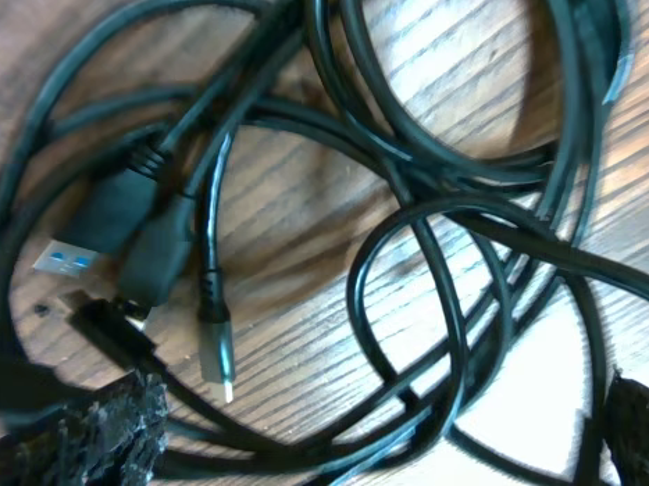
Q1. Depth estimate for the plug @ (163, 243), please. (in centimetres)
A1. 12.8 centimetres.

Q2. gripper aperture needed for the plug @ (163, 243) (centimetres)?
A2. 1.5 centimetres.

